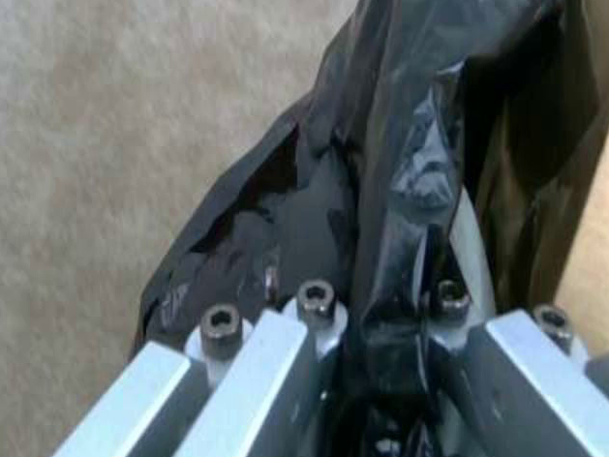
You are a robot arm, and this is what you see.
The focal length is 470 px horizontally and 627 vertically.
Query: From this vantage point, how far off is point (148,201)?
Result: Estimated at 0.556 m.
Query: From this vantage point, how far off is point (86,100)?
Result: Estimated at 0.579 m.
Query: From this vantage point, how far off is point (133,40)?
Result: Estimated at 0.631 m.
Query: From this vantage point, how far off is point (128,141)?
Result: Estimated at 0.575 m.
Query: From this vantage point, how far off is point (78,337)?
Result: Estimated at 0.485 m.
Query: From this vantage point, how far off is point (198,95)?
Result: Estimated at 0.630 m.
